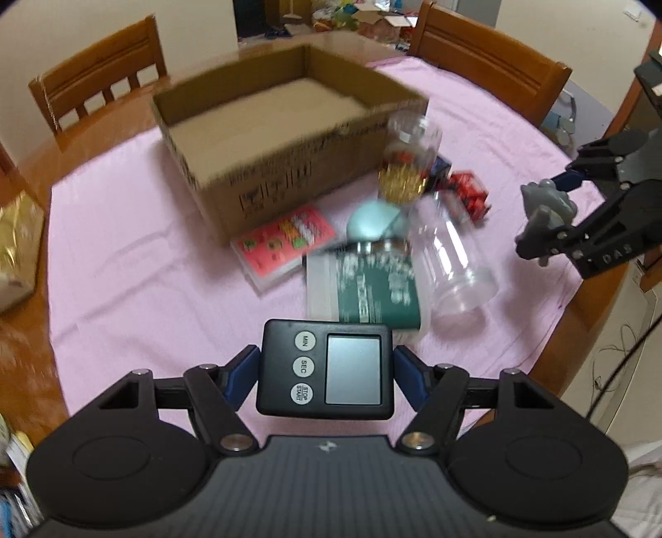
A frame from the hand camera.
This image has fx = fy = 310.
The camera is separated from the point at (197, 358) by 21.2 cm.
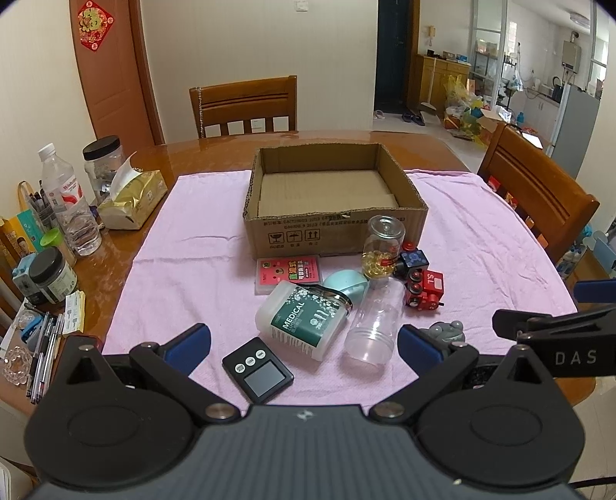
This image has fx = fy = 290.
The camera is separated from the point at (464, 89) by 291.7 cm.
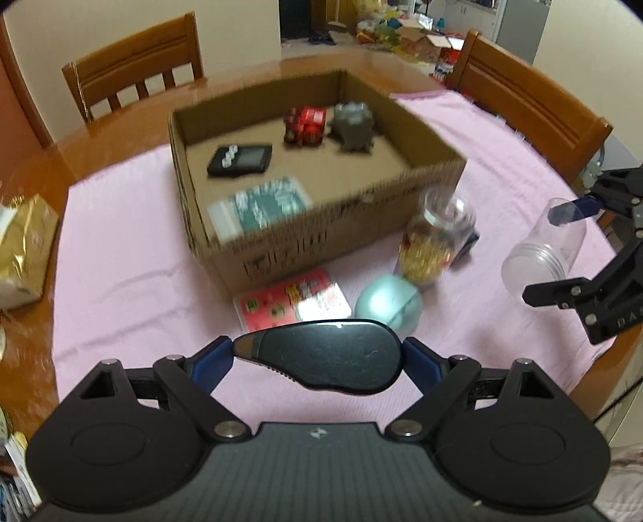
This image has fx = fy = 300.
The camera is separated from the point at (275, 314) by 23.4 cm.
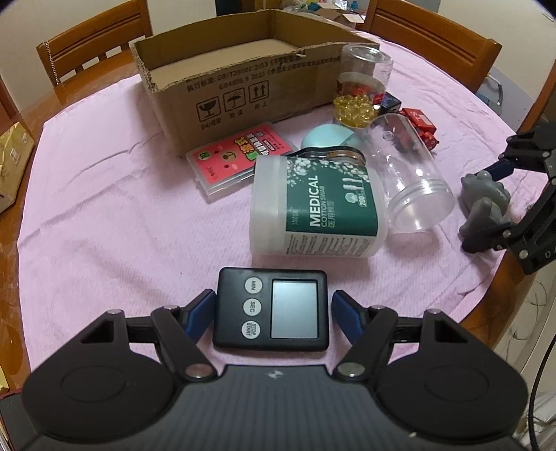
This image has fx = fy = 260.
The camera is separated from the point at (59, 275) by 15.8 cm.
